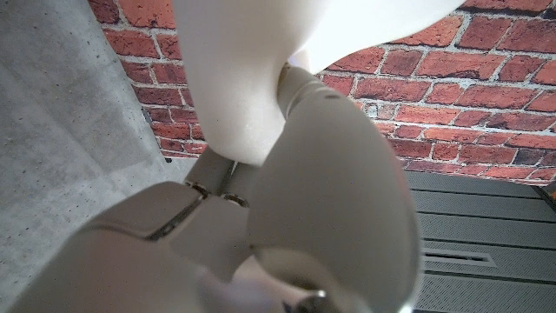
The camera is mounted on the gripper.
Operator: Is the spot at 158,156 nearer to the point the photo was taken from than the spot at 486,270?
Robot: Yes
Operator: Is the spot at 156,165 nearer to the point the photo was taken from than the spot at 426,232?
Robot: Yes
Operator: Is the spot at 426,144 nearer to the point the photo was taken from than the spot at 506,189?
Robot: Yes
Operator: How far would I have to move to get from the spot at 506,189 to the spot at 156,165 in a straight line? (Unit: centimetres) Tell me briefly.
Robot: They're about 248.7 centimetres apart.
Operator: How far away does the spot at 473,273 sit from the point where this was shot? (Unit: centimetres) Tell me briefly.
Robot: 119.8 centimetres or so.
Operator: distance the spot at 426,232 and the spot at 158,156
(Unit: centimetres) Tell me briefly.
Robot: The distance is about 175.2 centimetres.
